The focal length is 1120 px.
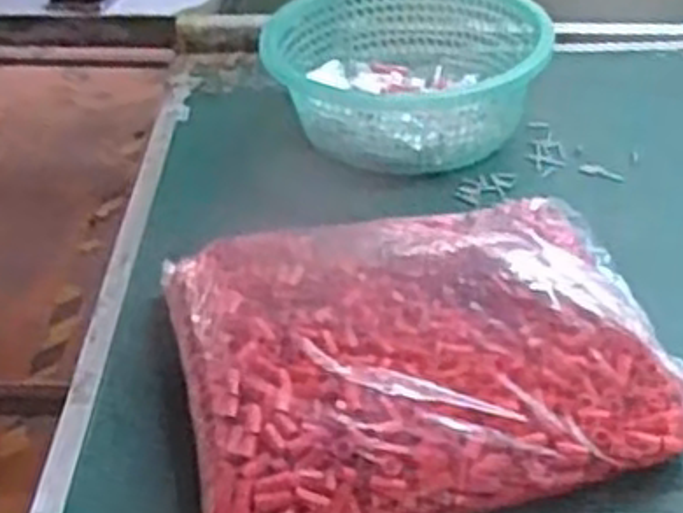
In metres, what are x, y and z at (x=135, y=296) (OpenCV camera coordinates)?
(-0.169, 0.034, 0.942)

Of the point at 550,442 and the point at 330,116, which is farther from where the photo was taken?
the point at 330,116

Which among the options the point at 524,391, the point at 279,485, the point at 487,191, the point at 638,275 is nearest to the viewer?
the point at 279,485

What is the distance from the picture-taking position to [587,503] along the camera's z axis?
2.351 feet

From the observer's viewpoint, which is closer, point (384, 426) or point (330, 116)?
point (384, 426)

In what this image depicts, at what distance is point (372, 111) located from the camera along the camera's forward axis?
1063 millimetres

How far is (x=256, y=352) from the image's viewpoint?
755 mm

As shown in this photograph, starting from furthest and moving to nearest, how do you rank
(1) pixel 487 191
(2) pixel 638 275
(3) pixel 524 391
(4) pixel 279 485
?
1. (1) pixel 487 191
2. (2) pixel 638 275
3. (3) pixel 524 391
4. (4) pixel 279 485

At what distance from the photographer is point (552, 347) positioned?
0.781 meters

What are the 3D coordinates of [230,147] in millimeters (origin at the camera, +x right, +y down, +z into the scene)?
(-113, -111, 1168)

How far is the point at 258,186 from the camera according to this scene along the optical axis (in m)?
1.116

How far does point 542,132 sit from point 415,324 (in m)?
0.369

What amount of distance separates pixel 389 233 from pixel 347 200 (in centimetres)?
21.8

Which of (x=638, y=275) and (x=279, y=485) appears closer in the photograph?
(x=279, y=485)

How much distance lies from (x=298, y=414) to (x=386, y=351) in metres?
0.120

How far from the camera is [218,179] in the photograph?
1118 mm

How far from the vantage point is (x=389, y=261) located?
2.840 feet

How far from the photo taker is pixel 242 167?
44.89 inches

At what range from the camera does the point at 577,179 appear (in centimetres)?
105.8

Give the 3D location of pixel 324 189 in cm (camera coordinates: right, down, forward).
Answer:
(-1.6, -6.5, 111.2)

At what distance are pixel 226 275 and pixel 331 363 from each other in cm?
12.8

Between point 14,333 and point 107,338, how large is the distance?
105.0 centimetres

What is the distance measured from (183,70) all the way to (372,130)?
326 mm
